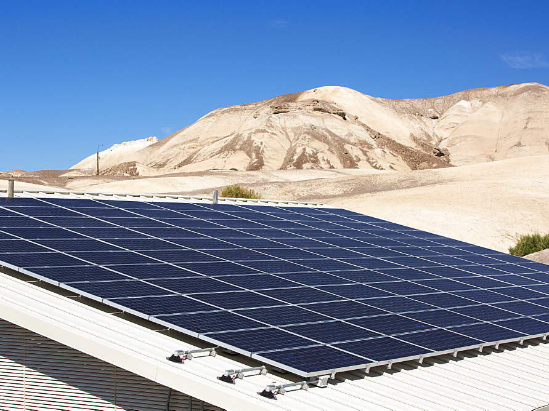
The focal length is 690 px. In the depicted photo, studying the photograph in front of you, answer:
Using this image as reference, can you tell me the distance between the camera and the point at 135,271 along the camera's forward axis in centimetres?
1481

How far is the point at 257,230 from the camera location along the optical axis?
22057 mm

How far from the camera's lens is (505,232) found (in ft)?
190

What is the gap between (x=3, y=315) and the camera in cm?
1240

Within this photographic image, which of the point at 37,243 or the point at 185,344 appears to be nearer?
the point at 185,344

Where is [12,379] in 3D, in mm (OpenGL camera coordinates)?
(-5144, -3432, -13546)

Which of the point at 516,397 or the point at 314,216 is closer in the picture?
the point at 516,397

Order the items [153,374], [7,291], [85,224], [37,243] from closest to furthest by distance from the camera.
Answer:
[153,374]
[7,291]
[37,243]
[85,224]

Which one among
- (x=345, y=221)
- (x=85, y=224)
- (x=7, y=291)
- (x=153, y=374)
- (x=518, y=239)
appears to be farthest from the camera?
(x=518, y=239)

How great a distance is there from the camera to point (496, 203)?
221 feet

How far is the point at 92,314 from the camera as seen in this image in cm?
1291

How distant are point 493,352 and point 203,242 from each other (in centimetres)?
810

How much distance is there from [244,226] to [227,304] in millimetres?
9035

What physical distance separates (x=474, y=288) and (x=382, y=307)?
490 centimetres

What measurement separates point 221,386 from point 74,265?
532 cm

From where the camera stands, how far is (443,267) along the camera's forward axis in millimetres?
21192

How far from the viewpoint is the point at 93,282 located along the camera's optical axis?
1354 cm

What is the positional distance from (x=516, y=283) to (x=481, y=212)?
4363 centimetres

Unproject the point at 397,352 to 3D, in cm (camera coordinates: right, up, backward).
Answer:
(224, -270, -1272)

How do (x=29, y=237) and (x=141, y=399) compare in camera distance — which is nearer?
(x=141, y=399)

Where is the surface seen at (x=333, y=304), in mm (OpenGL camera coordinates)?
(1258, -2118, -14779)

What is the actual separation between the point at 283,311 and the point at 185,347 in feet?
7.78

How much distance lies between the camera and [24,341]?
1346 cm
